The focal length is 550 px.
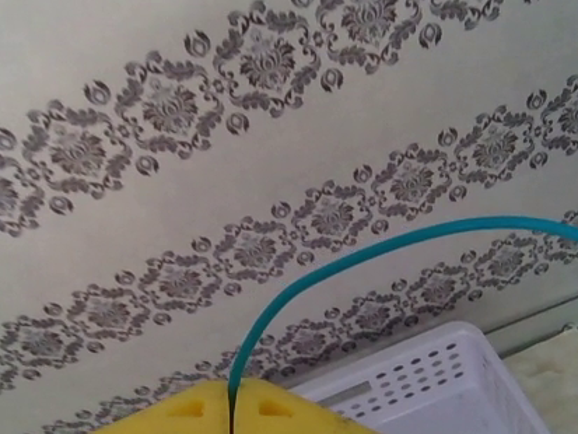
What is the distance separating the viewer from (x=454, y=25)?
318mm

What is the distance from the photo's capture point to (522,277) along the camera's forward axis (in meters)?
0.504

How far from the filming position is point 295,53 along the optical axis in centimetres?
30.2

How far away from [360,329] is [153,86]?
297 millimetres

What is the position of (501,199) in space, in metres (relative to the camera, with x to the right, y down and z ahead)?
(0.157, -0.013, 0.429)

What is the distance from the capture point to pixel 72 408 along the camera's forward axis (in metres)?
0.467

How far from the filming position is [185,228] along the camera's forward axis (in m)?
0.365

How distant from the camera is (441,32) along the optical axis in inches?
12.53

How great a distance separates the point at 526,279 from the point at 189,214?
1.035ft

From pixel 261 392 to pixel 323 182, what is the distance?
292 mm

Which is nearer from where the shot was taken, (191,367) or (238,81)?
(238,81)

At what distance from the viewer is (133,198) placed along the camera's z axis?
337 mm

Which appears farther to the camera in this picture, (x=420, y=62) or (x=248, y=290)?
(x=248, y=290)

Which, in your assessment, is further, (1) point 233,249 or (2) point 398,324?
(2) point 398,324

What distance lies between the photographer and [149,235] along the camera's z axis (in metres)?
0.361

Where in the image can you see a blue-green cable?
(398,242)

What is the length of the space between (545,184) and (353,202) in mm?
151

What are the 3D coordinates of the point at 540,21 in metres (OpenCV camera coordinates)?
(0.145, -0.113, 0.331)
